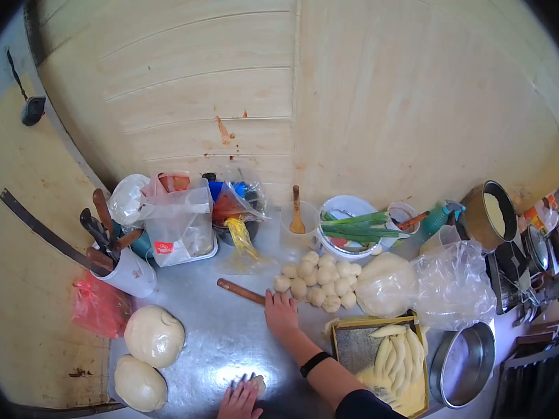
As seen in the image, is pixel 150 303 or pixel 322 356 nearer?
pixel 322 356

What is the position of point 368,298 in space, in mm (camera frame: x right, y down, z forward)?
(245, 242, 513)

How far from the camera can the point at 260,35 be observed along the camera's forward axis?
0.287m

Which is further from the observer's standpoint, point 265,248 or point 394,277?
point 265,248

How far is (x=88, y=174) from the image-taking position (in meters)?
0.441

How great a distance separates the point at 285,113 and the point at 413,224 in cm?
55.2

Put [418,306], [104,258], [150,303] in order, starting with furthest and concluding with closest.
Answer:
[150,303]
[418,306]
[104,258]

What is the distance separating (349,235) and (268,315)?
32.7 cm

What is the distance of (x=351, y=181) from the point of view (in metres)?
0.623

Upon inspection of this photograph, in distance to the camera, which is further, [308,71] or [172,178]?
[172,178]

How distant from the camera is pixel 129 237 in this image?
44.7cm

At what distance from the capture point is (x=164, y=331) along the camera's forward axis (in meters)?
0.459

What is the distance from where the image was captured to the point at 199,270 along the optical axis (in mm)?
619

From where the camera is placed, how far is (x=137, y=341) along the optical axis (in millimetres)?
425

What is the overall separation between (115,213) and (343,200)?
70.4cm

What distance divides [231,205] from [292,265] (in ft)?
0.832

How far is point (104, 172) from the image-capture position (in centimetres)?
59.3

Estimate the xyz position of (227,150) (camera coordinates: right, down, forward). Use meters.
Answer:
(-0.134, -0.154, 0.535)

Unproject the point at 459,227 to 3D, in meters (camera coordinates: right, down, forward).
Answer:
(0.692, 0.069, 0.604)

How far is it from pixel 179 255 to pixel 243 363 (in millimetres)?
341

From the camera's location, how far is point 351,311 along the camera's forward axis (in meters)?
0.569

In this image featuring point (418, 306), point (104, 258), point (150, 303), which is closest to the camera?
point (104, 258)

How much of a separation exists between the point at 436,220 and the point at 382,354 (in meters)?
0.524
